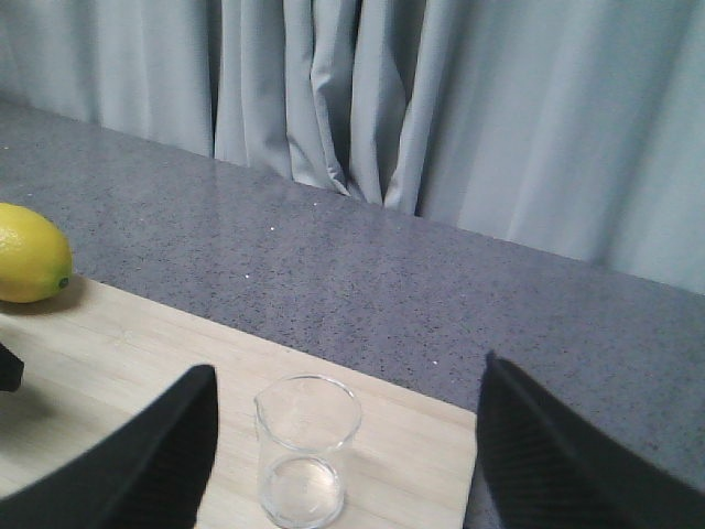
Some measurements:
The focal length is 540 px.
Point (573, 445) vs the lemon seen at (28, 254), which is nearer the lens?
point (573, 445)
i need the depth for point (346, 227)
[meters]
0.605
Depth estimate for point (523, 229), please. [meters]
0.622
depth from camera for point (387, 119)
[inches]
24.4
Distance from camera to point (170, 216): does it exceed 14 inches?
Yep.
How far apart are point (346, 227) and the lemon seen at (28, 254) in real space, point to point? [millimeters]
322
